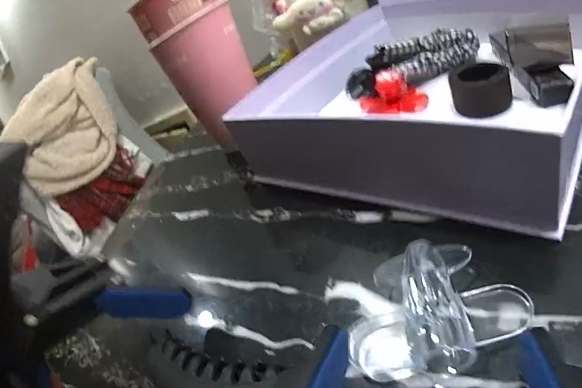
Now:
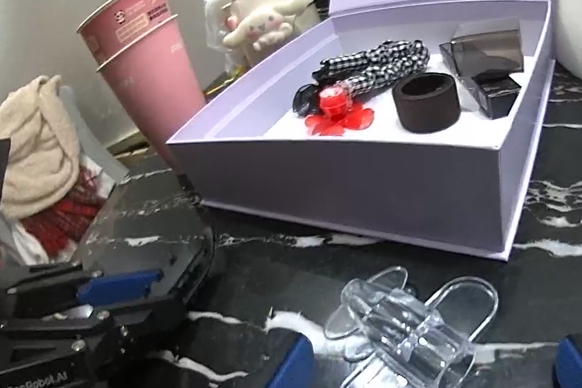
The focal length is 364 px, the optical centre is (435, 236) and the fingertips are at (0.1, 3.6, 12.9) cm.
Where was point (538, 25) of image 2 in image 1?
out of view
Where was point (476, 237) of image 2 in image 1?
[532, 217]
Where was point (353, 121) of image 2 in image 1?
[408, 104]
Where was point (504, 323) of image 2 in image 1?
[558, 297]
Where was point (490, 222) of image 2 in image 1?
[545, 204]
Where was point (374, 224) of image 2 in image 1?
[433, 202]
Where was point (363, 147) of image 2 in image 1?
[420, 128]
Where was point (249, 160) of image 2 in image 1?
[306, 137]
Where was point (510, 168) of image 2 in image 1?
[566, 154]
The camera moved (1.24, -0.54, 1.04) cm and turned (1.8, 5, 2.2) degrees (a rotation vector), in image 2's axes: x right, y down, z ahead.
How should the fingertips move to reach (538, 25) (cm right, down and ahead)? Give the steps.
In image 1: out of view, so can't triangulate
Estimated depth ≈ 26.1 cm
Right of the camera ≈ 8.7 cm
Down from the camera ≈ -17.8 cm
From the fingertips = (right, down, depth) - fingertips = (8.7, -17.8, 26.1) - (0.1, 3.6, 12.9) = (8.6, -21.4, 13.2) cm
Between the fingers? no
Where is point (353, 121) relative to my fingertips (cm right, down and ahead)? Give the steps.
In image 1: (408, 104)
Lens distortion: too large to triangulate
Estimated depth ≈ 24.4 cm
Right of the camera ≈ -5.8 cm
Down from the camera ≈ -8.1 cm
From the fingertips = (right, down, depth) - fingertips = (-5.8, -8.1, 24.4) - (0.1, 3.6, 12.9) = (-5.9, -11.7, 11.5) cm
Between the fingers? no
